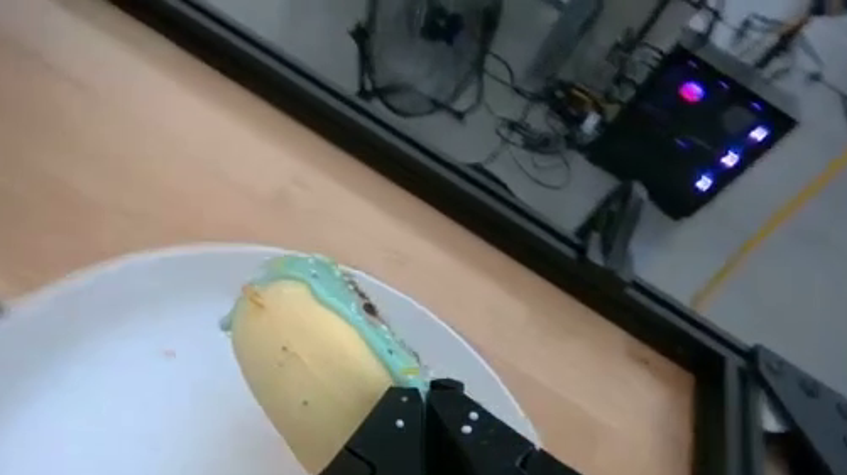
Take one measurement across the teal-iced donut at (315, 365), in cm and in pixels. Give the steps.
Real size ~ 3.2 cm
Edge pixels: (255, 393), (375, 306)
Size in the image = sqrt((375 - 255)**2 + (393 - 306)**2) = 148 px
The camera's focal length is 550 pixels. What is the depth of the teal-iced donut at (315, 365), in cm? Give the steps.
Depth = focal length * real size / size in the image = 550 * 3.2 / 148 = 11.9 cm
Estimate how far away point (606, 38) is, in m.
2.129
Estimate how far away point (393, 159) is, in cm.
28.7
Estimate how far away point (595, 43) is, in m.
2.155
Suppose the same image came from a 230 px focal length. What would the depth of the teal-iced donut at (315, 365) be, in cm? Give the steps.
Depth = focal length * real size / size in the image = 230 * 3.2 / 148 = 5.0 cm
